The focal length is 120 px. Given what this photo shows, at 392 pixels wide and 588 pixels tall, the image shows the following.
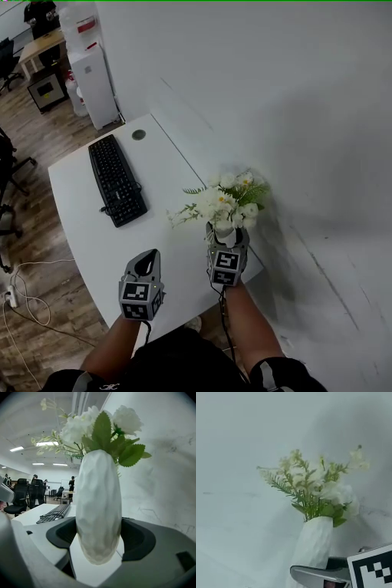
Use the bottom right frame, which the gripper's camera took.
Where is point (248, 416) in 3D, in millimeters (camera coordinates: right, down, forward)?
(-181, -345, 537)

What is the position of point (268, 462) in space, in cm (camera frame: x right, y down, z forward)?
(-8.7, -10.3, 46.1)

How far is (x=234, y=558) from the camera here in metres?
0.417

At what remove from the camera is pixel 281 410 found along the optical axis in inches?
19.28

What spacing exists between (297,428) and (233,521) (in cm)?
43.2

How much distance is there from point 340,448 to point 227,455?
1.492 ft

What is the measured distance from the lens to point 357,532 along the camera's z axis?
343 millimetres

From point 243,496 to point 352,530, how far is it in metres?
0.386

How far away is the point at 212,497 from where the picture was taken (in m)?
0.511

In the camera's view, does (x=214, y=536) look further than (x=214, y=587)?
Yes

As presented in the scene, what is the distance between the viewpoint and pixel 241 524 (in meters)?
0.440

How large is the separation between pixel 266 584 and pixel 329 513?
343mm

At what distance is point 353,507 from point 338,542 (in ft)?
0.468

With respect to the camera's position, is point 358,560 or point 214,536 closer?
point 358,560

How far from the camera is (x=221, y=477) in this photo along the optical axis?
0.517 meters

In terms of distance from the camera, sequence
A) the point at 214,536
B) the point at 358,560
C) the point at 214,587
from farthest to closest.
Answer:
the point at 214,536 → the point at 214,587 → the point at 358,560

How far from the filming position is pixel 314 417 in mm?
447

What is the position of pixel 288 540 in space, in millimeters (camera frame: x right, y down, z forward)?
(-11, 158, 383)

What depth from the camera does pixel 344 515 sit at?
27.7 centimetres

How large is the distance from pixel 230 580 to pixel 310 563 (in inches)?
12.97

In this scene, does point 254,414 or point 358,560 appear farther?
point 254,414

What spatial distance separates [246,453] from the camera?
1.632 ft

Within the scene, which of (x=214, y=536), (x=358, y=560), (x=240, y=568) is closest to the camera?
(x=358, y=560)
